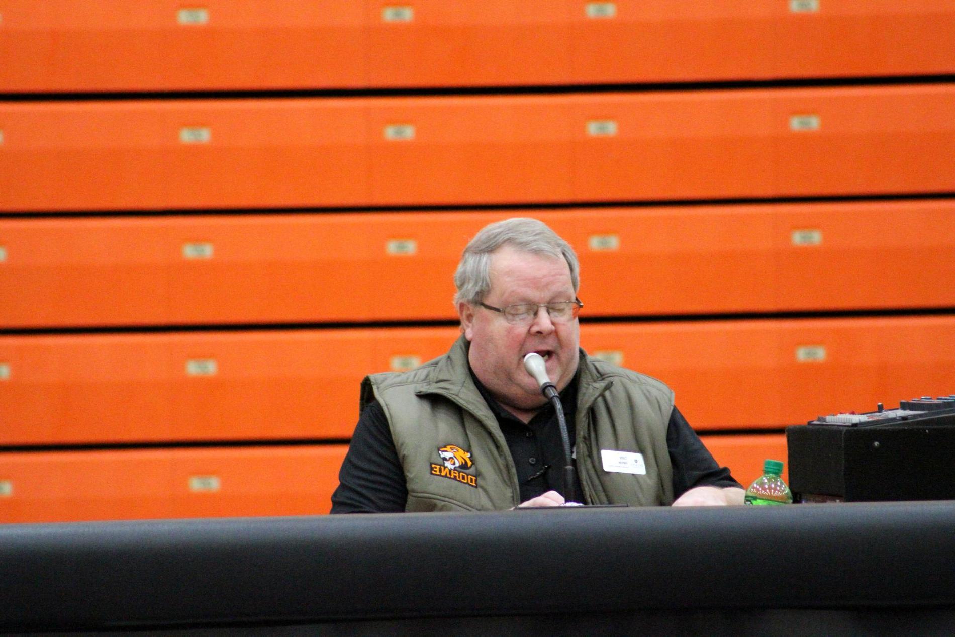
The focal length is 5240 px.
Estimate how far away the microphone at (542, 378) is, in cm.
1050.2
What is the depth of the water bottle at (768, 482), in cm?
1050.2
